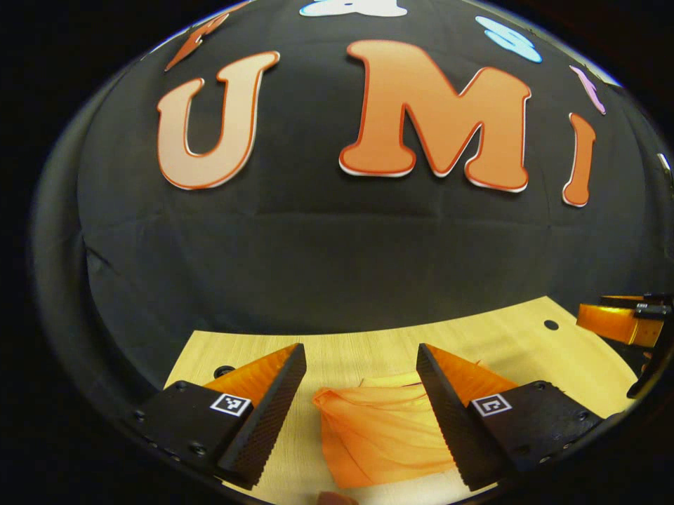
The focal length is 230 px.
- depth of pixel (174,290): 459 mm
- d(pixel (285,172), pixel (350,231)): 165 mm
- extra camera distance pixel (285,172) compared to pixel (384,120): 54 mm
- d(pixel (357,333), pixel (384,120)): 512 mm
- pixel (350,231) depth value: 394 mm
